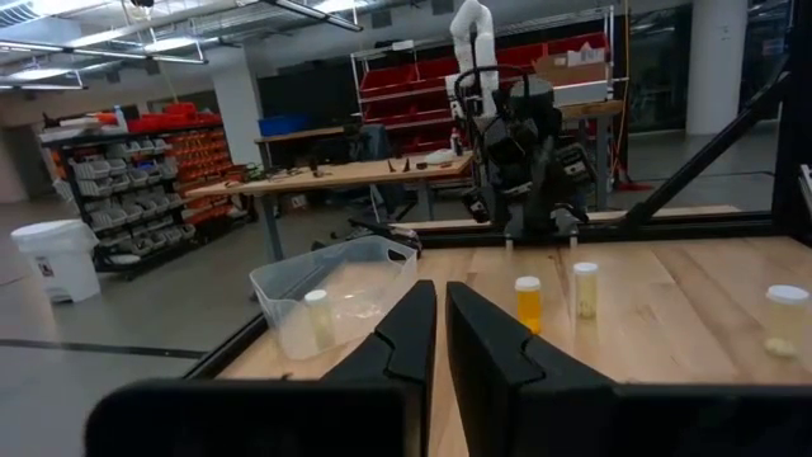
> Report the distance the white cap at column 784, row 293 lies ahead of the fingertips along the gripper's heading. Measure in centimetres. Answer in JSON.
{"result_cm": 22.8}
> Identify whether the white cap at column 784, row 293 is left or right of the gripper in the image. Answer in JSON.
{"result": "right"}
